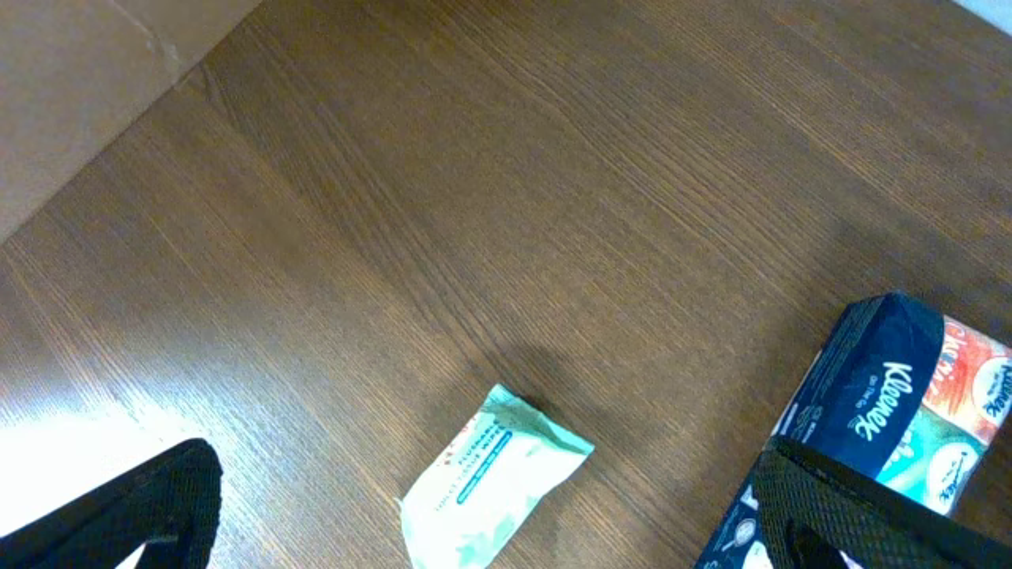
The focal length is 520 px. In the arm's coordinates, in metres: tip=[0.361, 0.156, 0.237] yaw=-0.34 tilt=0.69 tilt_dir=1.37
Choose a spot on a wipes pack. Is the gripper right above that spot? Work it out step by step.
Wipes pack: at (511, 455)
Going straight down, the gripper lands at: (544, 425)
Offset right in the picture ~ -0.018 m
Offset up in the picture ~ -0.017 m
Picture right, in the arm's axes = (cos(yaw), sin(yaw)) = (cos(-0.34), sin(-0.34)) = (0.943, -0.333)
Picture up, in the arm's axes = (-sin(yaw), cos(yaw)) = (0.333, 0.943)
Move = offset right * picture right + offset up * picture up = -0.018 * (0.943, -0.333) + (-0.017) * (0.333, 0.943) = (-0.023, -0.010) m
Target = tip + move = (0.361, 0.156) + (-0.023, -0.010) = (0.338, 0.146) m
Length of the move = sqrt((-0.023)**2 + (-0.010)**2) = 0.025 m
Lined up (within 0.02 m)? 0.025 >= 0.02, so no
